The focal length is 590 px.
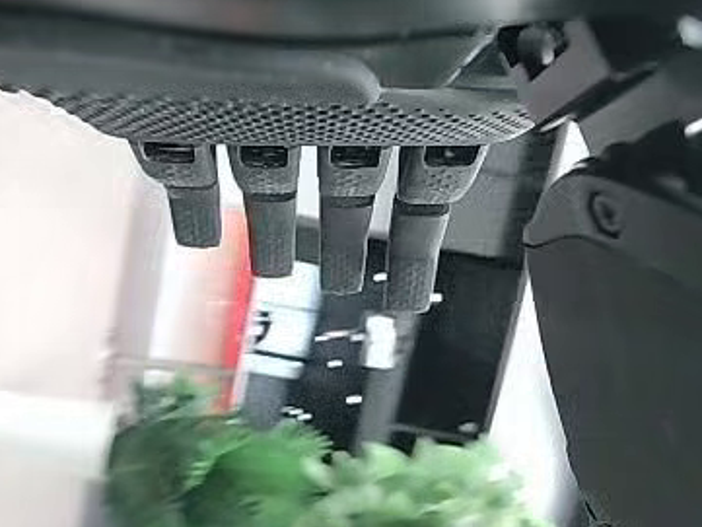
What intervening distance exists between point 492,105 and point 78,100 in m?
0.051

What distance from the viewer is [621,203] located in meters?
0.069

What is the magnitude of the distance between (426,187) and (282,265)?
0.050 m

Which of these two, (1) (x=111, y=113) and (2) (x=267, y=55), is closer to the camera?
(2) (x=267, y=55)

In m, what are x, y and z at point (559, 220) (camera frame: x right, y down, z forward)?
(0.026, -0.005, 0.079)

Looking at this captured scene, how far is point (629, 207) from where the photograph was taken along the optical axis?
0.224ft

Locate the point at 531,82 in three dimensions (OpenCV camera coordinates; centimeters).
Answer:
(1.8, -1.8, 6.6)

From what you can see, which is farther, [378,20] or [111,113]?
[111,113]

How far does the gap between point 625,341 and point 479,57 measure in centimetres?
3.8

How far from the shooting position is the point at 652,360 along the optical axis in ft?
0.239

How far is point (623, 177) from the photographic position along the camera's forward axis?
0.068m

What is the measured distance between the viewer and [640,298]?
72 mm

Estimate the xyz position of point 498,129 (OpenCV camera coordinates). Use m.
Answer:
(0.020, -0.018, 0.087)

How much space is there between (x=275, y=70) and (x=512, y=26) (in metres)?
0.023

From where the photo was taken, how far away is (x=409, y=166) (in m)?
0.140

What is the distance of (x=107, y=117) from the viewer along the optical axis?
8.5 cm

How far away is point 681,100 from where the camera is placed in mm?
63

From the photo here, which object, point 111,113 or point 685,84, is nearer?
point 685,84

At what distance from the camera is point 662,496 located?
80 millimetres

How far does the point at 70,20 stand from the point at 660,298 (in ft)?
0.215
